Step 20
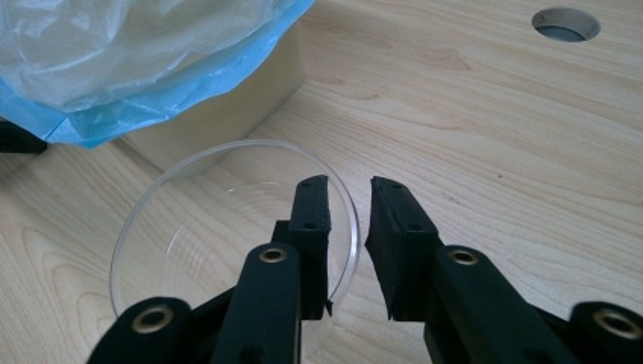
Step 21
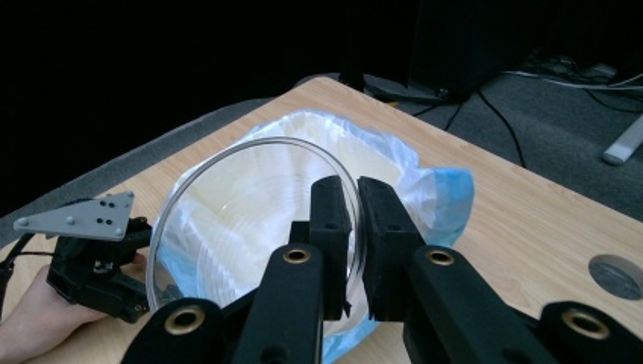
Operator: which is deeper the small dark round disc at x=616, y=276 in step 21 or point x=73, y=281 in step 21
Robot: The small dark round disc at x=616, y=276 in step 21.
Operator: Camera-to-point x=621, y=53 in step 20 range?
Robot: 0.250 metres.
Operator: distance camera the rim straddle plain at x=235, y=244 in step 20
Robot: 0.197 metres.
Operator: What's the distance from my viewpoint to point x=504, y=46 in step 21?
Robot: 1.627 metres.
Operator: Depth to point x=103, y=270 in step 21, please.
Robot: 0.303 metres.
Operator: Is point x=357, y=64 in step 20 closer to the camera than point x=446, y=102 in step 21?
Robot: Yes.
